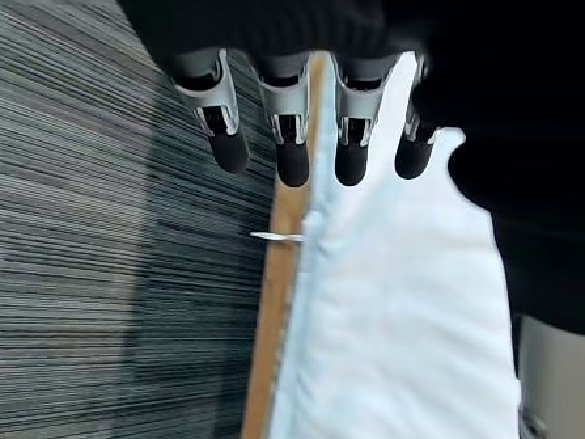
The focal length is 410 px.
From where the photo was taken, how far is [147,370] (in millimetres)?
726

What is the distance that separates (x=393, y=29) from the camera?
2.38 inches

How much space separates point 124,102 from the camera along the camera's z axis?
2.416ft

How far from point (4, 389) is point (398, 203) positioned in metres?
0.603

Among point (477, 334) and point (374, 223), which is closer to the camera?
point (477, 334)

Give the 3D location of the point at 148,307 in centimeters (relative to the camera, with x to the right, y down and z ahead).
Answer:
(-24.5, 15.4, 73.5)

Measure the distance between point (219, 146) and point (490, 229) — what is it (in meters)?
0.257

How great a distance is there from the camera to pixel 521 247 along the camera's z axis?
61mm

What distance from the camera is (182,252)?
77.8cm

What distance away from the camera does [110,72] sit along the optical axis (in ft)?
2.384

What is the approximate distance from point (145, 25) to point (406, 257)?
0.325 metres

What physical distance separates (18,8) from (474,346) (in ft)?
2.405

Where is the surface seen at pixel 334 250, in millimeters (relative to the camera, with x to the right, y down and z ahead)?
(43, 32, 415)

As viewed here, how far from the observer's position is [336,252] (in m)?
0.414

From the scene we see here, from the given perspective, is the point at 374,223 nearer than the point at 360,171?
No

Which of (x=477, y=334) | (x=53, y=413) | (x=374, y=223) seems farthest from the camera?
(x=53, y=413)

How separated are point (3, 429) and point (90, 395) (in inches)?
4.38

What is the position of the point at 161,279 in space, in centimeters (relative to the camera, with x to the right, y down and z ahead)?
(-22.7, 10.9, 75.3)

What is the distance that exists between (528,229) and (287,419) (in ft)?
1.348

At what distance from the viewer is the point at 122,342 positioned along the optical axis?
706 millimetres

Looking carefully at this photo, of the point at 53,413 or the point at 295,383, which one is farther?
the point at 53,413

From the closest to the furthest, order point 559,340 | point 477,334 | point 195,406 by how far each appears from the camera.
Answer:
point 559,340 < point 477,334 < point 195,406

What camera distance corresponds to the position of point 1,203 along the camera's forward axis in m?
0.628
